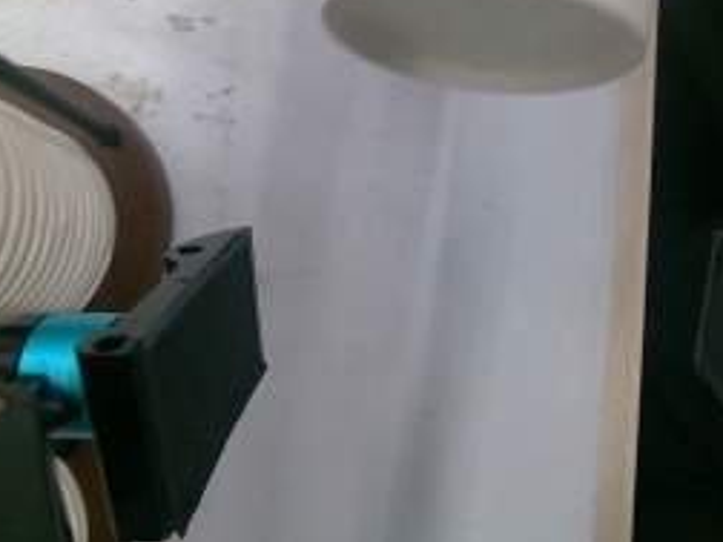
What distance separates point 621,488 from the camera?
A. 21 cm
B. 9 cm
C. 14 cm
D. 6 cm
A
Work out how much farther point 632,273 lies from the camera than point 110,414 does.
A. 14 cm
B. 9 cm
A
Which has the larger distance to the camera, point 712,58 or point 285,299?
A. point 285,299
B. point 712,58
B
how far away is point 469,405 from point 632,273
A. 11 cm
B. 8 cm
B
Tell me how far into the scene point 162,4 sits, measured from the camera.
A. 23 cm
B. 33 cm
A
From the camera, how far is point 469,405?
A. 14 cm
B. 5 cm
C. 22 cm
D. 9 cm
C
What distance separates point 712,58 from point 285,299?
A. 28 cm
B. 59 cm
A
